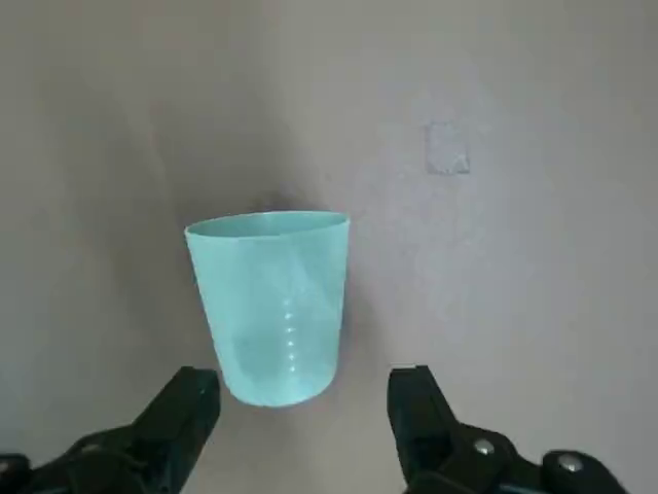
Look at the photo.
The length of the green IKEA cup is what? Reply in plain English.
It's 9.2 centimeters long.
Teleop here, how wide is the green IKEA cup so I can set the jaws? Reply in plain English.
The green IKEA cup: about 6.0 centimeters.
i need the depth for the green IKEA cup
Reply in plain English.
The green IKEA cup sits about 15.4 centimeters away.
